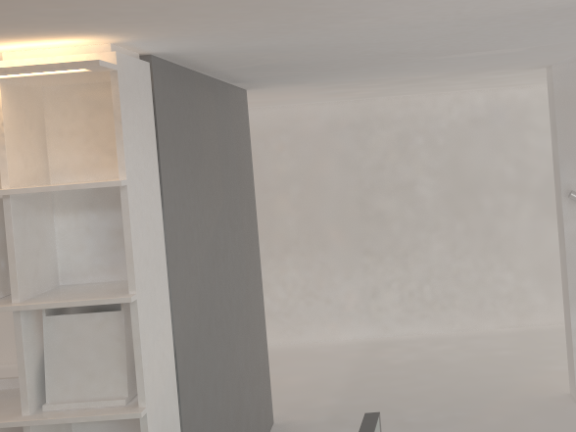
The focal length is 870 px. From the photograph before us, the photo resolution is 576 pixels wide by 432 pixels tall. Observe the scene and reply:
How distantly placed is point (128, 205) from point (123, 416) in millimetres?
596

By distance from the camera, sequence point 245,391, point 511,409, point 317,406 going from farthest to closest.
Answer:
point 317,406, point 511,409, point 245,391

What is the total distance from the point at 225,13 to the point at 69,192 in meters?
1.01

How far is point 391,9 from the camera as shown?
224 cm

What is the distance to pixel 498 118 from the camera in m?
6.43

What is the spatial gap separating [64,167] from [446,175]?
412 cm

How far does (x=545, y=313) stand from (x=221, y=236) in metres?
3.57

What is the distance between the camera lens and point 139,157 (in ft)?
8.78

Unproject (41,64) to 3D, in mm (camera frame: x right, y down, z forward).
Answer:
(-701, -436, 2539)

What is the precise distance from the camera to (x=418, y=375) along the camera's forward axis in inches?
216

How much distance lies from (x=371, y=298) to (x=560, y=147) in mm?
2497

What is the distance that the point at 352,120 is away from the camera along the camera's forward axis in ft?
21.5

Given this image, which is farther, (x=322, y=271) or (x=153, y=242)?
(x=322, y=271)

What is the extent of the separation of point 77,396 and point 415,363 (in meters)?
3.48

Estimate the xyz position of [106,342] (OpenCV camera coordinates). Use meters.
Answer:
(-0.53, 0.37, 2.66)

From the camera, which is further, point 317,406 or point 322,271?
point 322,271

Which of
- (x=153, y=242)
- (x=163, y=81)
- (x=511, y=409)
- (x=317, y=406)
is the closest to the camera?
(x=153, y=242)

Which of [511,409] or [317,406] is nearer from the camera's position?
[511,409]

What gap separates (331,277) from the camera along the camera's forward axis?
263 inches

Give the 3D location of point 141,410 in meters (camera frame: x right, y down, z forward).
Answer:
(-0.41, 0.55, 2.55)

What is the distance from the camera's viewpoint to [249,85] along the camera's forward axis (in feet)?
14.6

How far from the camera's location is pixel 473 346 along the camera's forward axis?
6.11 metres

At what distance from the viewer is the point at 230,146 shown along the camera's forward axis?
415cm
